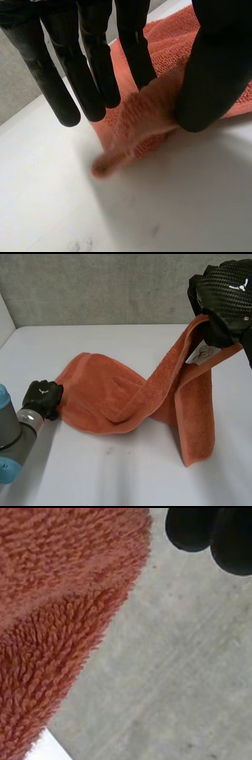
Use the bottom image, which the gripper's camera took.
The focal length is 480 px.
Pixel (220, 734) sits 71.5 cm from the camera.
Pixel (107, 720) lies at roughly 79.3 cm from the camera.
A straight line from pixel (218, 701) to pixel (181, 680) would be 6.5 cm long.
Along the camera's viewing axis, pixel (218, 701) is 72.3 cm out.
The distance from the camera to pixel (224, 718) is 71.6 cm.
